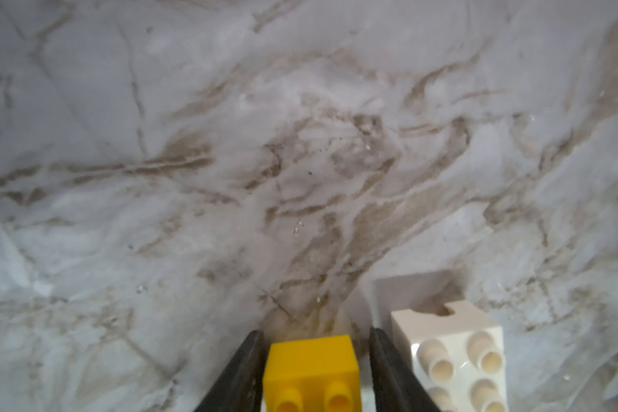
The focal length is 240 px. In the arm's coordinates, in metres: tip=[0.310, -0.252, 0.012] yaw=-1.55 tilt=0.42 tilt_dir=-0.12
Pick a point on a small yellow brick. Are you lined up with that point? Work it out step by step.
Small yellow brick: pixel (311, 361)
Going straight down, the gripper lands at: (317, 342)
Offset right in the image ≈ -0.003 m
Offset up in the image ≈ 0.000 m
Image right, in the arm's axes = (cos(yaw), sin(yaw)) = (cos(-1.55), sin(-1.55)) = (0.021, -1.000)
Image up, in the arm's axes = (-sin(yaw), cos(yaw)) = (1.000, 0.021)
Move = offset right × image right + offset up × image up = -0.003 × (0.021, -1.000) + 0.000 × (1.000, 0.021) = (0.000, 0.003) m
Goal = tip + move = (0.310, -0.252) + (0.000, 0.003) = (0.310, -0.249) m
Length of the move = √(0.000² + 0.003²) = 0.003 m
Lined up (within 0.02 m)? 0.003 < 0.02, so yes
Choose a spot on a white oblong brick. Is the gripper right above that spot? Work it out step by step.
White oblong brick: pixel (458, 346)
Going straight down, the gripper lands at: (317, 342)
Offset right in the image ≈ 0.048 m
Offset up in the image ≈ 0.005 m
Image right, in the arm's axes = (cos(yaw), sin(yaw)) = (cos(-1.55), sin(-1.55)) = (0.021, -1.000)
Image up, in the arm's axes = (-sin(yaw), cos(yaw)) = (1.000, 0.021)
Move = offset right × image right + offset up × image up = 0.048 × (0.021, -1.000) + 0.005 × (1.000, 0.021) = (0.006, -0.048) m
Goal = tip + move = (0.310, -0.252) + (0.006, -0.048) = (0.316, -0.300) m
Length of the move = √(0.006² + (-0.048)²) = 0.048 m
Lined up (within 0.02 m)? 0.048 ≥ 0.02, so no
